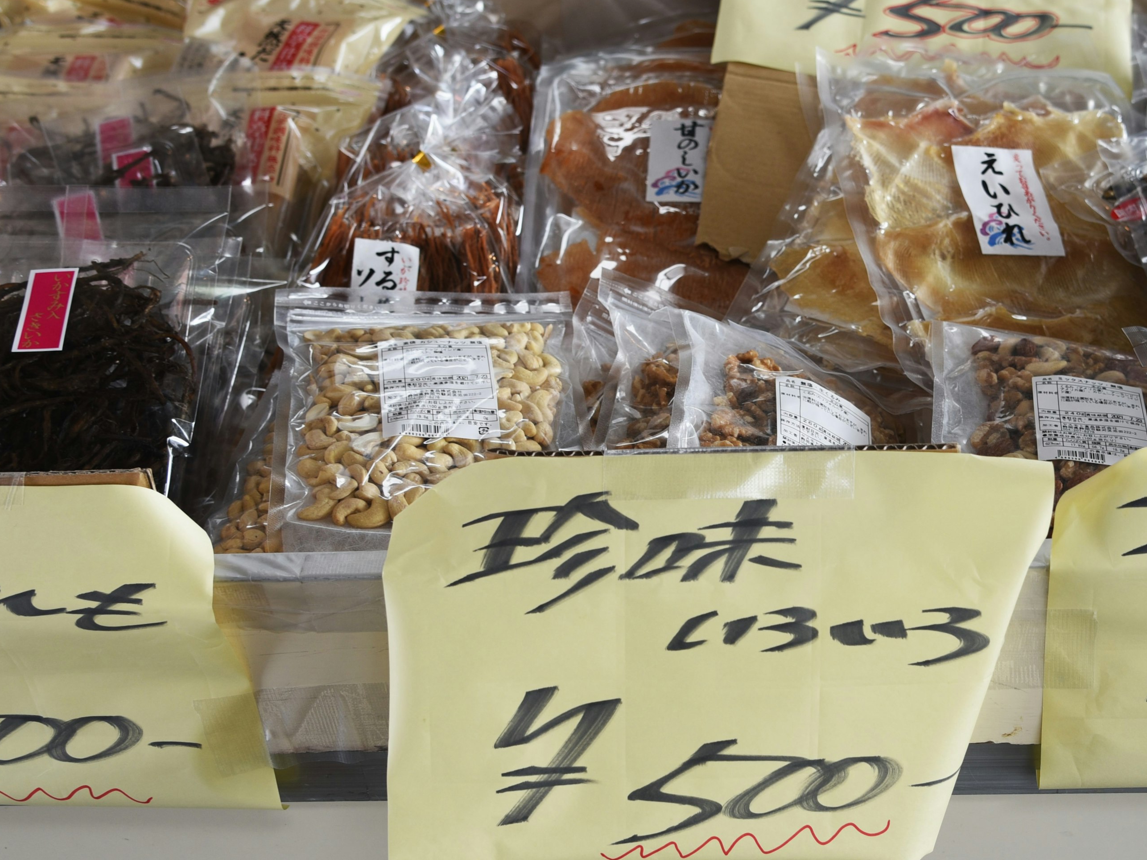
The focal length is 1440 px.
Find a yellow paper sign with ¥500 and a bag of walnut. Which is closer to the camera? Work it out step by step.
Yellow paper sign with ¥500: pixel (696, 652), depth ≈ 64.8 cm
Bag of walnut: pixel (1042, 400), depth ≈ 77.1 cm
Comparison: 64.8 < 77.1
Closer to the camera: yellow paper sign with ¥500
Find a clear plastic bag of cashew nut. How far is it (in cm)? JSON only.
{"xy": [410, 402], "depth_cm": 78.4}
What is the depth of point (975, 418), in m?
0.793
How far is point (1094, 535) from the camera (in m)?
0.646
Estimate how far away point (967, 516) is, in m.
0.630
